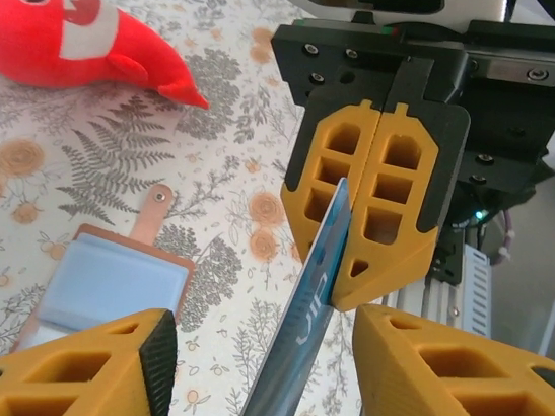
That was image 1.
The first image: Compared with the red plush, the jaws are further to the right in the image.
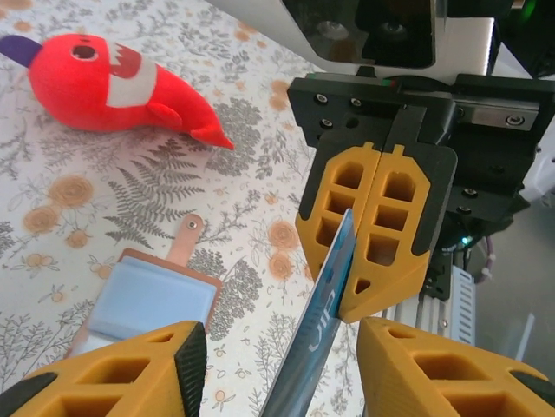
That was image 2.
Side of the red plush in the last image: left.
